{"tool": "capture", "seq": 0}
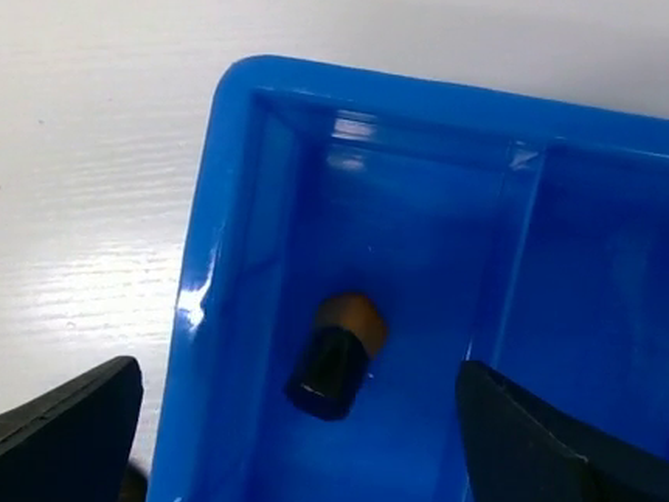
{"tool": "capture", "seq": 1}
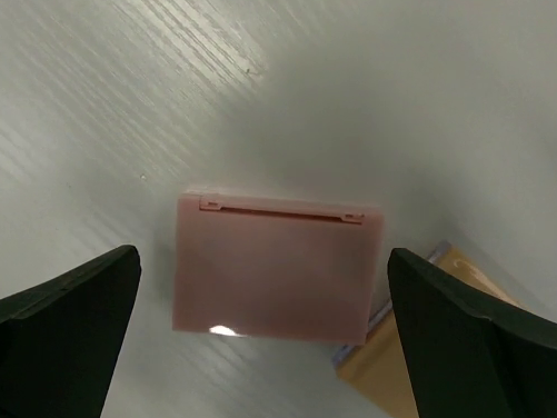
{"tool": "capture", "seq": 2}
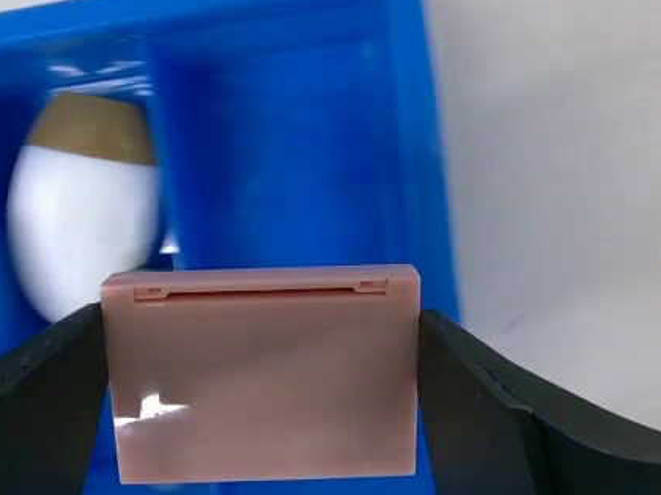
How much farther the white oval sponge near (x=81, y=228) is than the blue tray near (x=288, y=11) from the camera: 40mm.
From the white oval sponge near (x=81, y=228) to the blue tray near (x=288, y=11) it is 117mm.
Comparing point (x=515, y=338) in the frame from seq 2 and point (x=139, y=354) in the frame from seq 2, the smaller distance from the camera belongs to point (x=139, y=354) in the frame from seq 2.
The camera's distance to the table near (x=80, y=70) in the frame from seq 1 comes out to 148mm.
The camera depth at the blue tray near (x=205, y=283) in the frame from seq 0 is 167mm.
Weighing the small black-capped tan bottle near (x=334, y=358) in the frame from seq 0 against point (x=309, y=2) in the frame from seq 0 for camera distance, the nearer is the small black-capped tan bottle near (x=334, y=358) in the frame from seq 0.
